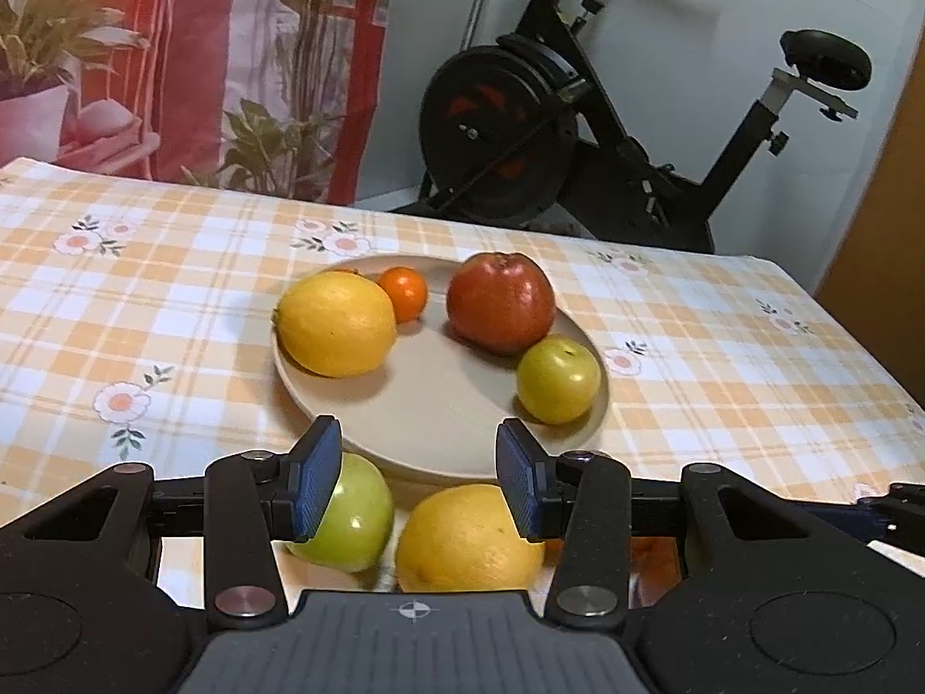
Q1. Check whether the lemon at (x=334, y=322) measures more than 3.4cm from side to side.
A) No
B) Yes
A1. B

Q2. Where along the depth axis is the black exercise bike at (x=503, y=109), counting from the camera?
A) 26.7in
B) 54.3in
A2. B

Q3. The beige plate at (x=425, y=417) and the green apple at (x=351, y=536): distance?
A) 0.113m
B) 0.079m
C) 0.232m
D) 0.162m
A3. A

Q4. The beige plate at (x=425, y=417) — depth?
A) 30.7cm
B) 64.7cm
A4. A

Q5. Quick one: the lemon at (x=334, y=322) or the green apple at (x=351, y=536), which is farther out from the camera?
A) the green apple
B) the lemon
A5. B

